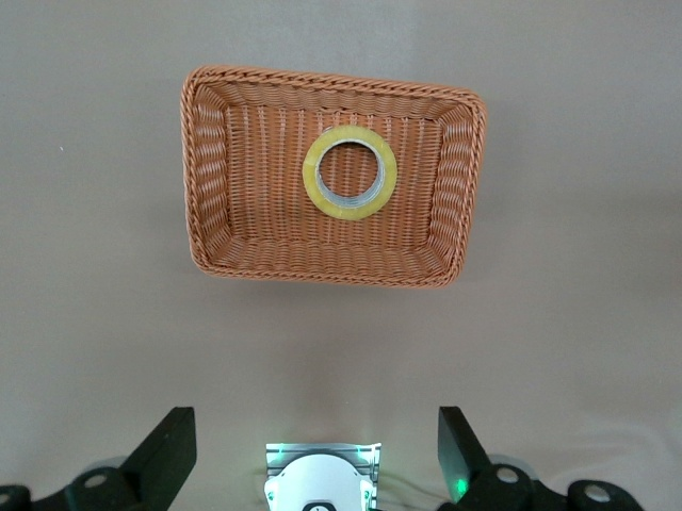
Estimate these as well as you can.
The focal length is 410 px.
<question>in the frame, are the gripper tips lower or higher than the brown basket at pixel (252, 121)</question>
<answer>lower</answer>
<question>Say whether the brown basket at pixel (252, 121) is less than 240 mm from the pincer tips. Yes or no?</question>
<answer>no</answer>
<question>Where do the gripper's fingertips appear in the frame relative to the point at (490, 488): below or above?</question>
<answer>above</answer>
